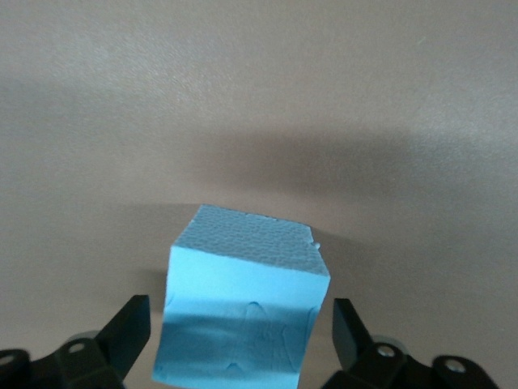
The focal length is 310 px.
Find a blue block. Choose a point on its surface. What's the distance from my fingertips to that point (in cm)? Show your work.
Where the fingertips would meet: pixel (241, 316), depth ≈ 16.4 cm
Blue block: pixel (243, 308), depth ≈ 11.9 cm
Ahead = object depth − fingertip depth = 11.9 − 16.4 = -4.5 cm
Right of the fingertips ≈ 0.3 cm
Down from the fingertips ≈ -2.0 cm
Total distance = √(ahead² + right² + down²) = √((-4.5)² + 0.3² + (-2.0)²) = 4.9 cm
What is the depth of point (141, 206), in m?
0.17
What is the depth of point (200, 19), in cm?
14.9
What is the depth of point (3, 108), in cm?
15.9
